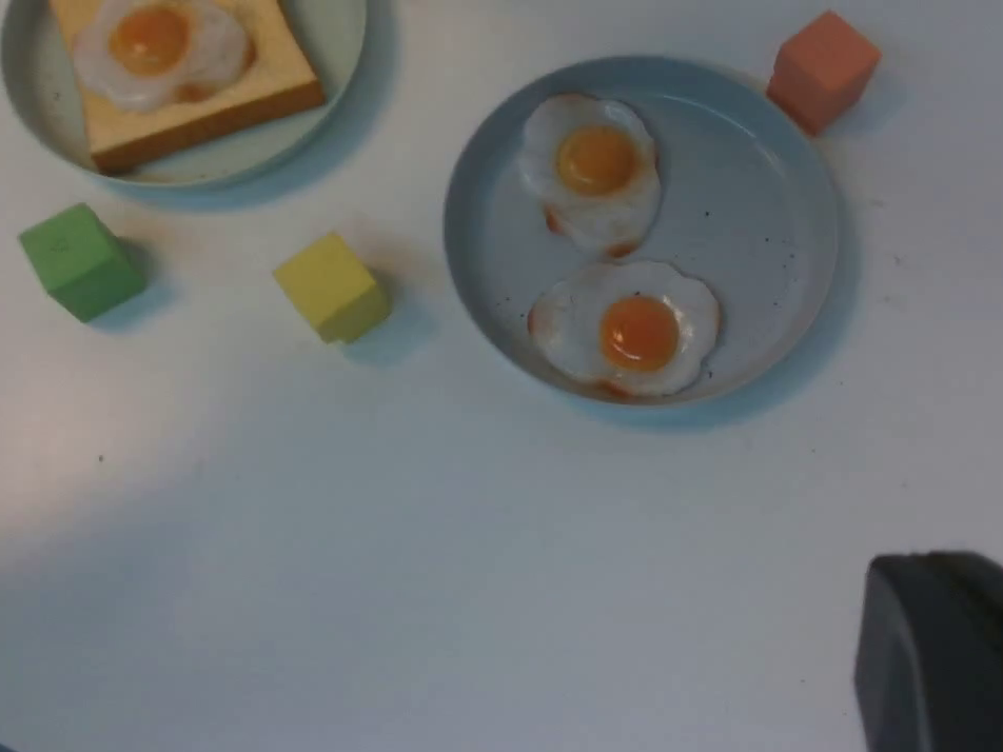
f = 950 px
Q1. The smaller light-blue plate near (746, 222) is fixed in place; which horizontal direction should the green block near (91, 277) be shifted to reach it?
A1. right

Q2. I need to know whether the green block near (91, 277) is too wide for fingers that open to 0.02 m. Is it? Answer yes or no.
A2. yes

